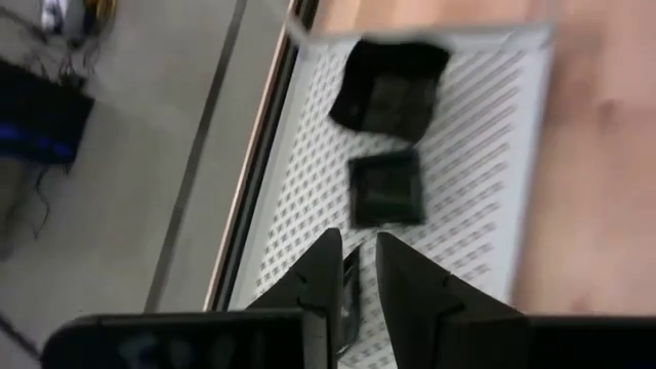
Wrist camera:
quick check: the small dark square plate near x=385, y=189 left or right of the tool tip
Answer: I'm going with right.
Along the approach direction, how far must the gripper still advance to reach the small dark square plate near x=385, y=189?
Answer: Looks like 16.6 cm.
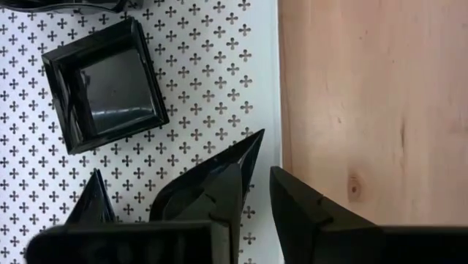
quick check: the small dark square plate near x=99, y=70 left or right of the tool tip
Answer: I'm going with left.
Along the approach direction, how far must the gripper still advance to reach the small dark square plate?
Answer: Looks like 5.6 cm.
